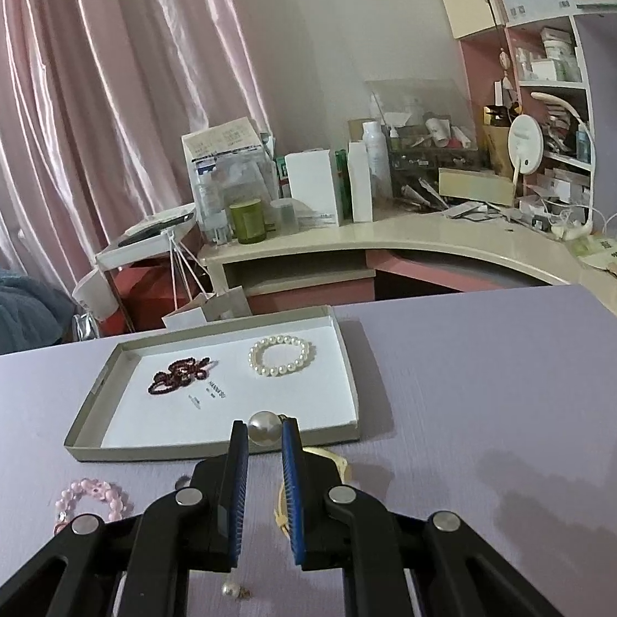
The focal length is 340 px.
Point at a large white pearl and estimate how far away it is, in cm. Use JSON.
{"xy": [265, 427], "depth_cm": 13.2}
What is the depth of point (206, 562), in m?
0.064
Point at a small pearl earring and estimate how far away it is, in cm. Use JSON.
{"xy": [233, 589], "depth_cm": 18.7}
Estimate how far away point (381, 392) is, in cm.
31.7
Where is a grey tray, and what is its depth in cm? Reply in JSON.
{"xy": [156, 452], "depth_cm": 28.9}
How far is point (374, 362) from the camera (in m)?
0.353
